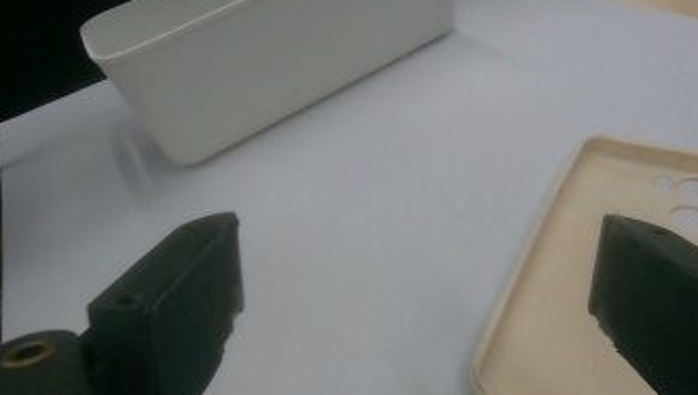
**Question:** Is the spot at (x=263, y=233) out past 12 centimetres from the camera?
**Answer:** Yes.

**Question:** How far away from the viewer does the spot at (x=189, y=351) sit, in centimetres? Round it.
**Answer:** I'd estimate 7 centimetres.

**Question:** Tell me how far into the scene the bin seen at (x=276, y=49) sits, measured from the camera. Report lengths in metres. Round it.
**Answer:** Maybe 0.32 metres.

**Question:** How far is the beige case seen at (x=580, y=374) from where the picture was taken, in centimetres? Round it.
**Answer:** About 18 centimetres from the camera.

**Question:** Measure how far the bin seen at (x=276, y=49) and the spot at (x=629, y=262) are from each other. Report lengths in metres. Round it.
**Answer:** Roughly 0.28 metres.

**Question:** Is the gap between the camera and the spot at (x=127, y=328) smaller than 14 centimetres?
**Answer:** Yes.

